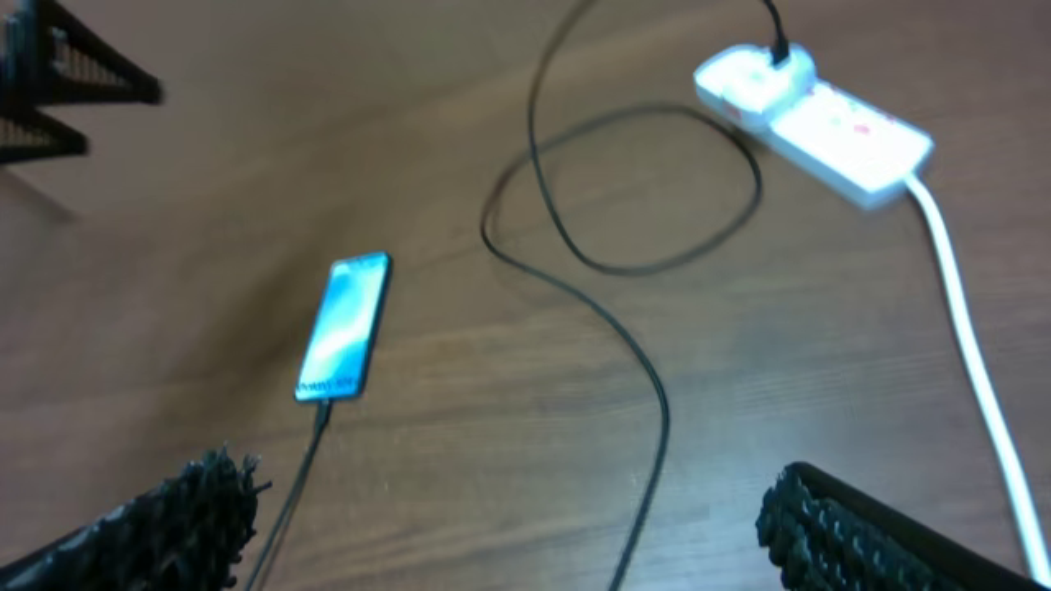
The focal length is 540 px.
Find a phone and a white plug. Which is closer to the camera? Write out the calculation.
Phone: pixel (334, 371), depth ≈ 49.6 cm
White plug: pixel (851, 145), depth ≈ 39.6 cm
Comparison: 39.6 < 49.6
Closer: white plug
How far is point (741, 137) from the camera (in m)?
0.47
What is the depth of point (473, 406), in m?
0.43
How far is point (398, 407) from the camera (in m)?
0.46
